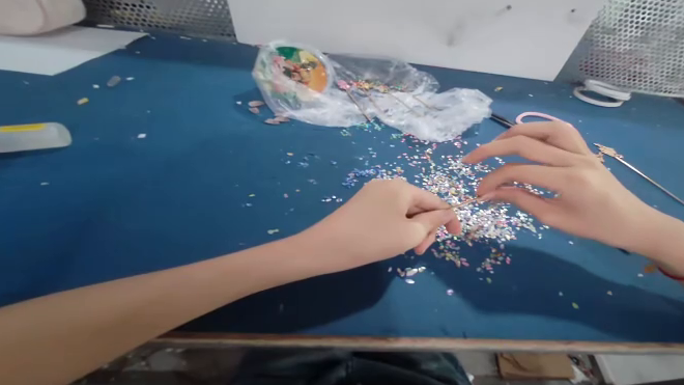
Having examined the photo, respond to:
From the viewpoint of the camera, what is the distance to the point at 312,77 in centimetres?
43.1

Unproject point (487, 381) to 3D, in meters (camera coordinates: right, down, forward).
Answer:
(0.406, 0.683, 0.914)

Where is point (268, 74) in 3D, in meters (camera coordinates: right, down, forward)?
(-0.087, -0.192, 0.412)

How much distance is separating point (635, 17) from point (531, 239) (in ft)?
1.94

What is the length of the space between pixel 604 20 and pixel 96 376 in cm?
156.7

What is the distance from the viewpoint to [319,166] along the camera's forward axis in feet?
1.17

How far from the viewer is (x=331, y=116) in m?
0.43

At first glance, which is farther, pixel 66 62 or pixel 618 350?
pixel 66 62

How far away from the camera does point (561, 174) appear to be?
0.19 m

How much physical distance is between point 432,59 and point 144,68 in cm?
46.9

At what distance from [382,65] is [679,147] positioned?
1.692 feet

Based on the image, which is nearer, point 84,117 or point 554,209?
point 554,209

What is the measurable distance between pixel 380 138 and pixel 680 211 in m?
0.37

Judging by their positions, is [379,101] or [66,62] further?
[66,62]

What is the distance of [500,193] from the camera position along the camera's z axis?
23.5 centimetres

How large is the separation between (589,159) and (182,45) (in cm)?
68.2

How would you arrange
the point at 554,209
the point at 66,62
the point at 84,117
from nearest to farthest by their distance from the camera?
the point at 554,209 → the point at 84,117 → the point at 66,62

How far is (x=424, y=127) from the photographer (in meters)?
0.41

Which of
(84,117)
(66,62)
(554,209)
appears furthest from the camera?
(66,62)

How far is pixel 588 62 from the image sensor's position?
0.54m

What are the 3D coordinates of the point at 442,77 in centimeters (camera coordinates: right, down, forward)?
(18.8, -28.9, 57.4)

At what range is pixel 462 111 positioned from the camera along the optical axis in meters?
0.40

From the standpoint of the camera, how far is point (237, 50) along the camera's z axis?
23.80 inches
